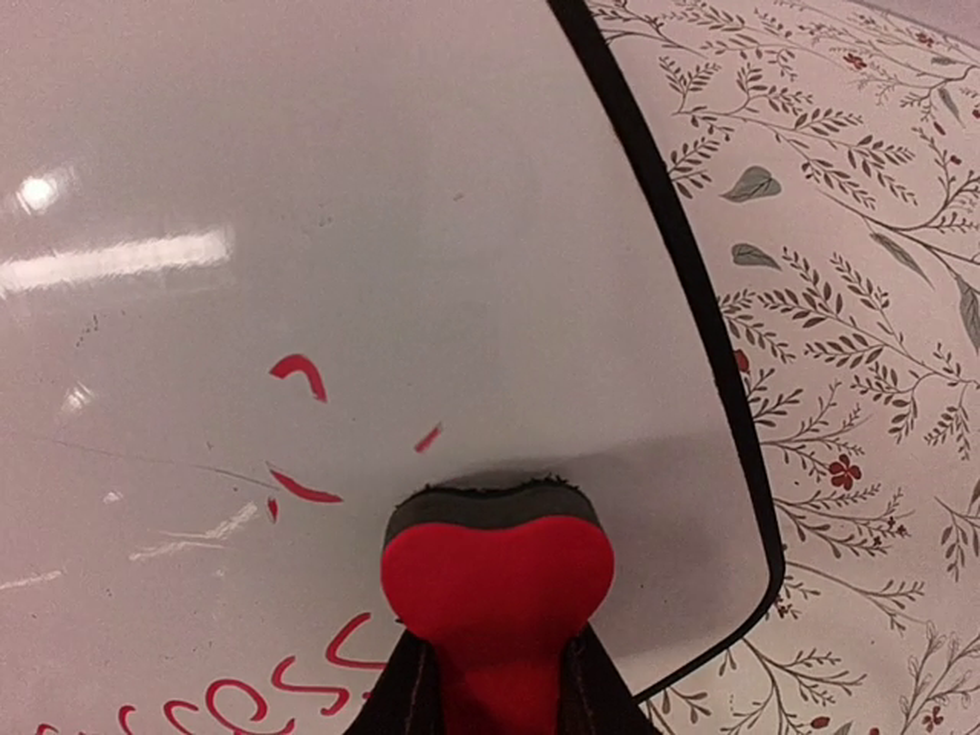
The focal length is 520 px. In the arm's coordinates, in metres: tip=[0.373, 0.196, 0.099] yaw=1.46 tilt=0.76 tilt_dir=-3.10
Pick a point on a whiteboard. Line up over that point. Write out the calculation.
Whiteboard: at (339, 259)
Spot straight below the gripper: (499, 631)
Offset right in the picture ≈ -0.016 m
Offset up in the picture ≈ 0.060 m
Picture right, in the arm's axes = (cos(yaw), sin(yaw)) = (cos(1.46), sin(1.46)) = (0.111, 0.994)
Picture up, in the arm's axes = (-sin(yaw), cos(yaw)) = (-0.994, 0.111)
Move = offset right · picture right + offset up · picture up = -0.016 · (0.111, 0.994) + 0.060 · (-0.994, 0.111) = (-0.061, -0.009) m
Goal = tip + move = (0.373, 0.196) + (-0.061, -0.009) = (0.312, 0.187) m
Distance to move = √((-0.061)² + (-0.009)²) = 0.062 m
Lined up already (within 0.02 m)? 0.062 ≥ 0.02, so no
